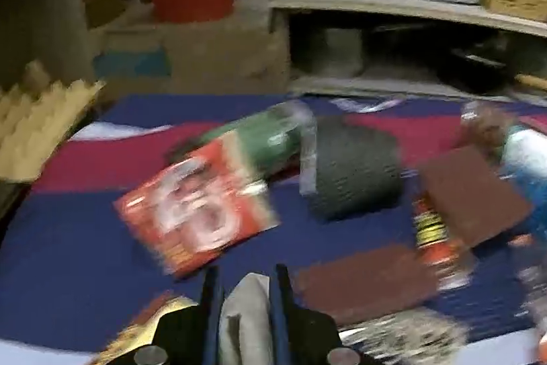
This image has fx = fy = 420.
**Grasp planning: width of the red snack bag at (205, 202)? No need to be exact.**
0.07 m

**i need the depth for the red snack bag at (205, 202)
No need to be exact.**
0.30 m

